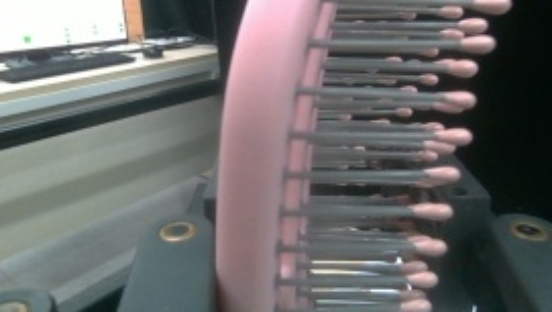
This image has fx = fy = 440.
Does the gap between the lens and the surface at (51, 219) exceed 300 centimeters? No.
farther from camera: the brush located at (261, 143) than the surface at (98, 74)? No.
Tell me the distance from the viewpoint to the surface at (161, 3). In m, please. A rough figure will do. The camera is 2.02 meters from the surface at (161, 3).
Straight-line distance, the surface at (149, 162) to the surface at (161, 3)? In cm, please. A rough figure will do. Just about 82 centimeters.
